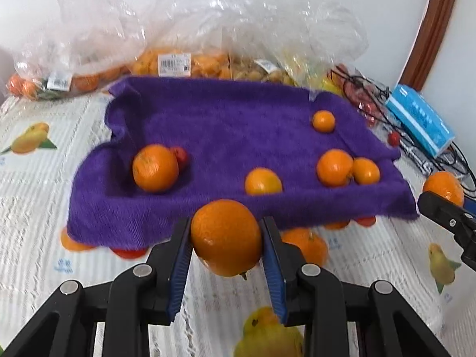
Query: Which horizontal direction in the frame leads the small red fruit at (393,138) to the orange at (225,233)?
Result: left
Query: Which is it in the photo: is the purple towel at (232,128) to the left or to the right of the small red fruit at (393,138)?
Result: left
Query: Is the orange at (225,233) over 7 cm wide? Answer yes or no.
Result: no
